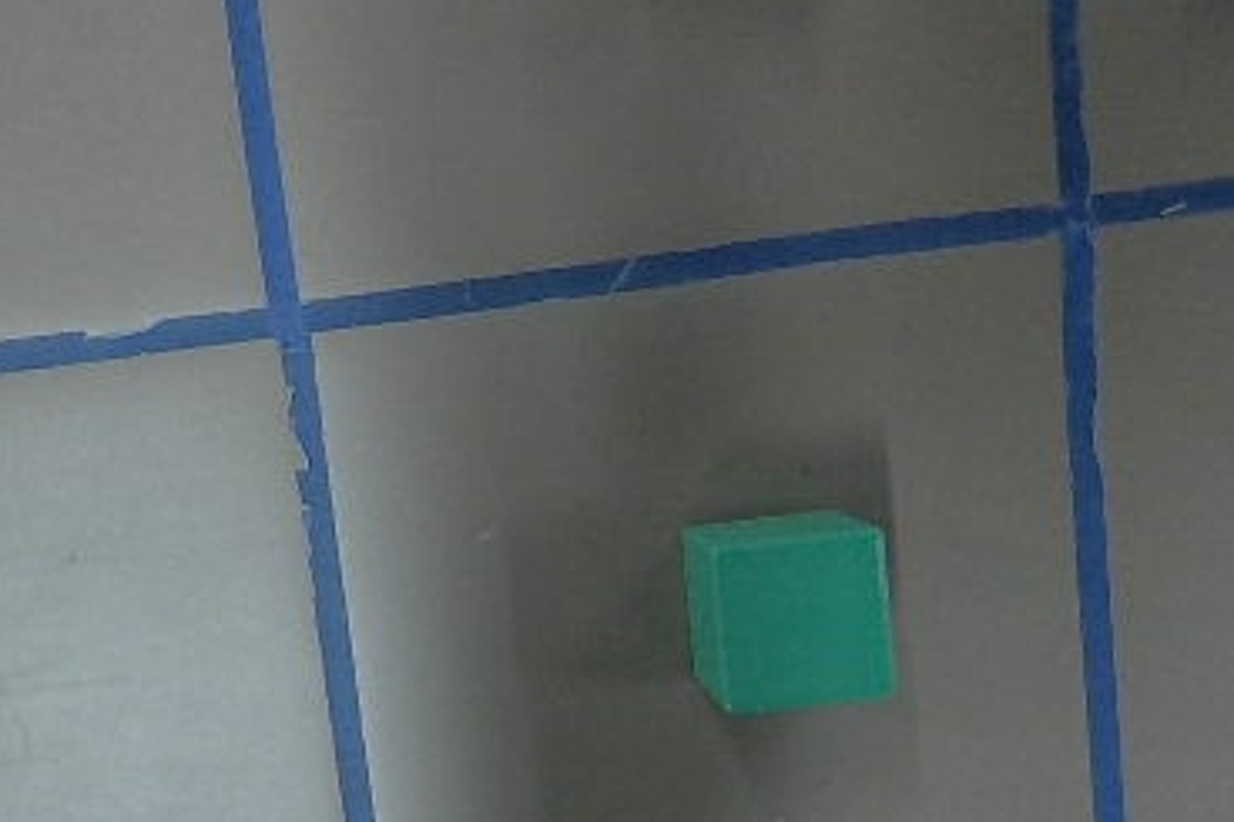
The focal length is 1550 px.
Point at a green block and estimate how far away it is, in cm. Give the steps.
Pixel: (789, 608)
Endpoints: (689, 623), (889, 603)
Apparent span = √((889 − 689)² + (623 − 603)²) = 201 px
Real span ≈ 5.8 cm
Depth = focal length × real span ÷ apparent span = 1550 × 5.8 ÷ 201 = 44.7 cm
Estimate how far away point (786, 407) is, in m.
0.481
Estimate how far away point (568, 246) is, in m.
0.474
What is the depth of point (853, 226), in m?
0.473
